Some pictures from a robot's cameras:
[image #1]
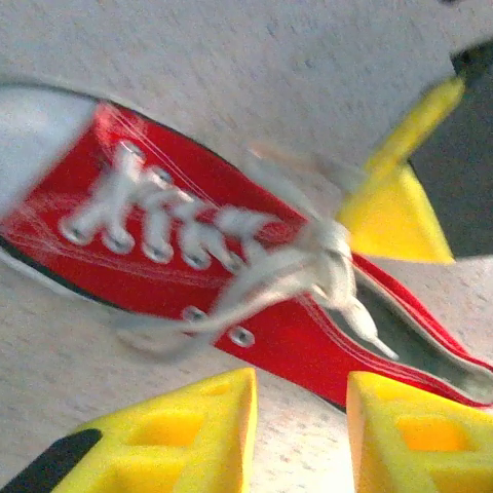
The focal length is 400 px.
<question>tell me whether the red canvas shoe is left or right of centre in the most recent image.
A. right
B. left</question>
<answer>B</answer>
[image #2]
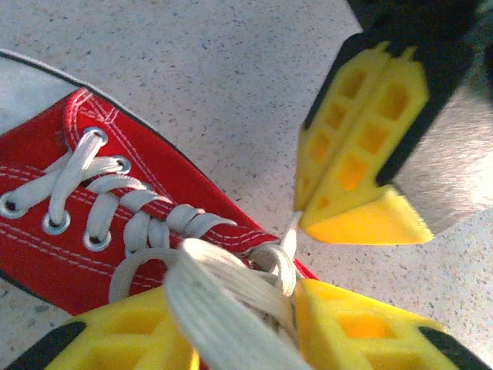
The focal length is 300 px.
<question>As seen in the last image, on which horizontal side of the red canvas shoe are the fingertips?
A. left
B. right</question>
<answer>B</answer>
